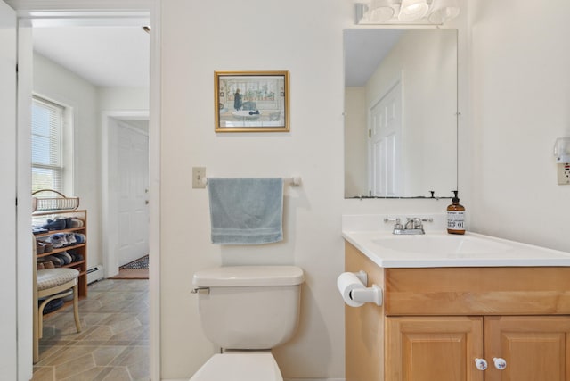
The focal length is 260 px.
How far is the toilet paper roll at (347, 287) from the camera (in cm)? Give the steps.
Opposite edges: (351, 272), (351, 306)
Actual size ≈ 11.6 cm
Size in the image = 306 - 272 = 34 px
Distance from the camera = focal length · actual size / size in the image = 260 · 11.6 / 34 = 88.7 cm
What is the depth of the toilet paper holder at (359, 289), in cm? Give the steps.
Opposite edges: (338, 289), (382, 289)
Actual size ≈ 14.2 cm
Size in the image = 382 - 338 = 44 px
Distance from the camera = focal length · actual size / size in the image = 260 · 14.2 / 44 = 83.9 cm
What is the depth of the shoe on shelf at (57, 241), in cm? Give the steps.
Opposite edges: (45, 240), (67, 240)
Actual size ≈ 20.0 cm
Size in the image = 67 - 45 = 22 px
Distance from the camera = focal length · actual size / size in the image = 260 · 20.0 / 22 = 236.4 cm
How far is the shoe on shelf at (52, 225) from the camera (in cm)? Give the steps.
Opposite edges: (42, 226), (65, 225)
Actual size ≈ 21.2 cm
Size in the image = √((65 - 42)² + (226 - 225)²) = 23 px
Distance from the camera = focal length · actual size / size in the image = 260 · 21.2 / 23 = 239.7 cm
